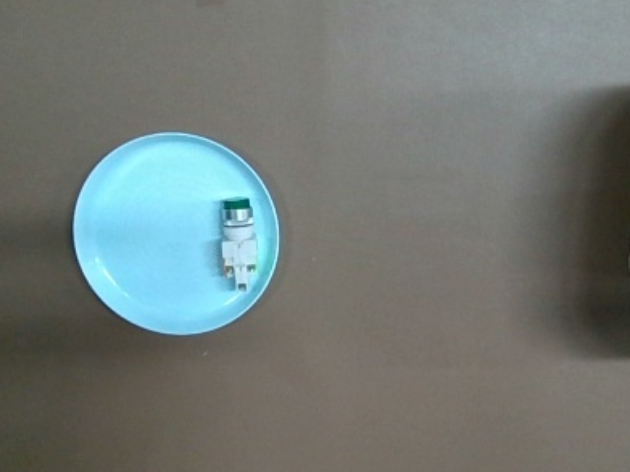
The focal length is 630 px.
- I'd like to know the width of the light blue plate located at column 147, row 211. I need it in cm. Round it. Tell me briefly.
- It measures about 18 cm.
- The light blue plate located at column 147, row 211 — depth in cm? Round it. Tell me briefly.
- Depth: 57 cm.
